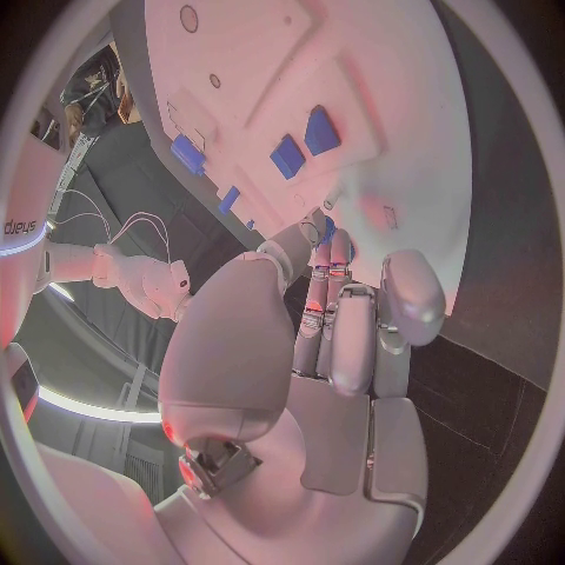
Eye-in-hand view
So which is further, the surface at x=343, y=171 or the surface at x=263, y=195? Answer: surface at x=263, y=195
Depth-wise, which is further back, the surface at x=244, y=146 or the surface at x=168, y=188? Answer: surface at x=168, y=188
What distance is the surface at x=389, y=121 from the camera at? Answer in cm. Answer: 5.9
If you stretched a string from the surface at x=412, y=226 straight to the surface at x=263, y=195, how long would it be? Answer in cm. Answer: 19.1
